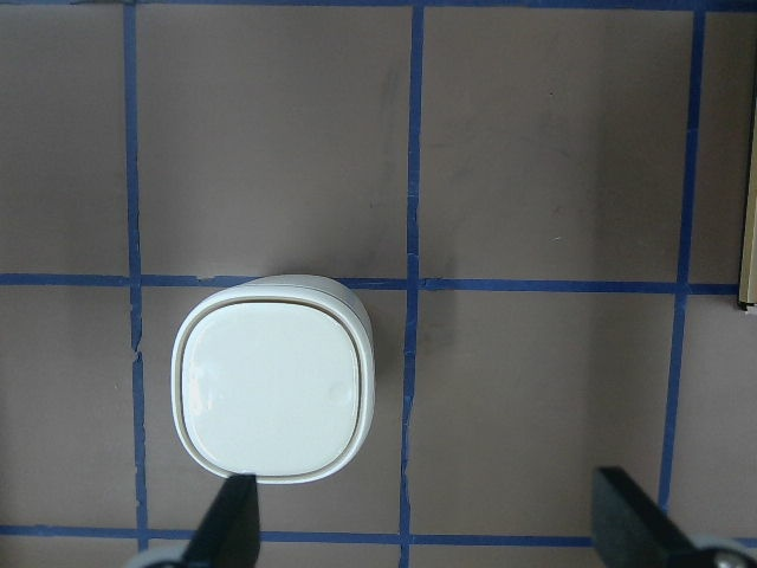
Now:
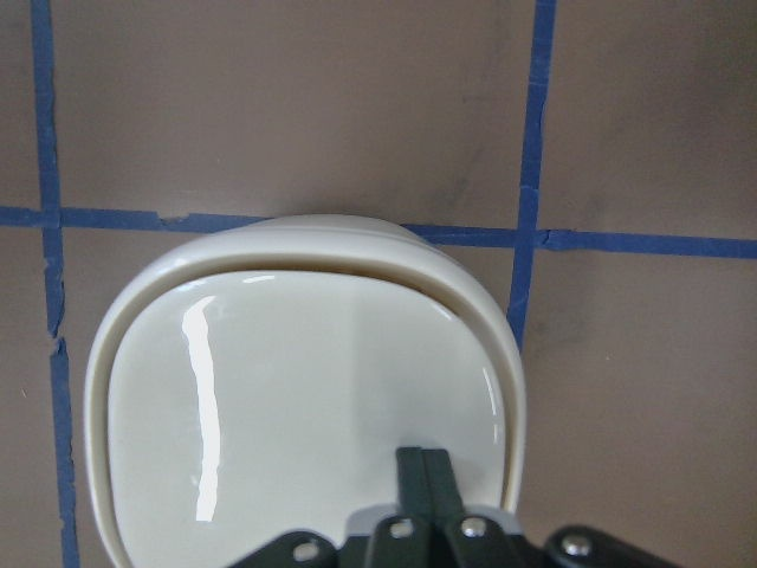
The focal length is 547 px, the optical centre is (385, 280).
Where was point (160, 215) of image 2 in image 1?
[198, 278]
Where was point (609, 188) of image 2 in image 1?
[459, 253]
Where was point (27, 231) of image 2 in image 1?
[121, 289]
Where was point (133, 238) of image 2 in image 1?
[182, 291]
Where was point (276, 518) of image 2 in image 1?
[260, 423]
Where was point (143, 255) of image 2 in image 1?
[188, 300]
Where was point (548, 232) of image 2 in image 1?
[425, 280]
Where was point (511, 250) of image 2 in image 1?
[404, 291]
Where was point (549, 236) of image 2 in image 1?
[426, 282]
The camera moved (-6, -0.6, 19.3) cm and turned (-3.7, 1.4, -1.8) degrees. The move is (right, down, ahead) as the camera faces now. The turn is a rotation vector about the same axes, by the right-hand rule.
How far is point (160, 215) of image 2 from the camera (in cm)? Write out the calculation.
Same point in image 1: (198, 278)
Lens distortion: small
Without the rotation = (198, 278) rotated by (3.7, -1.4, 1.8) degrees = (183, 236)
Disparity in x = 183 − 160 = 23 px
Pixels from centre = 183 − 385 = -202 px
Depth = (focal length × move right − pixels from centre × move ahead) ÷ disparity = (547 × (-6) − (-202) × 19.3) ÷ 23 = (-3282 − (-3898.6)) ÷ 23 = 616.6 ÷ 23 = 26.8 cm
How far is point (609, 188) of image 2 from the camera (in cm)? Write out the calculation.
Same point in image 1: (459, 253)
Lens distortion: small
Without the rotation = (459, 253) rotated by (3.7, -1.4, 1.8) degrees = (447, 220)
Disparity in x = 447 − 609 = -162 px
Pixels from centre = 447 − 385 = 62 px
Depth = (focal length × move right − pixels from centre × move ahead) ÷ disparity = (547 × (-6) − 62 × 19.3) ÷ (-162) = (-3282 − 1196.6) ÷ (-162) = -4478.6 ÷ (-162) = 27.6 cm
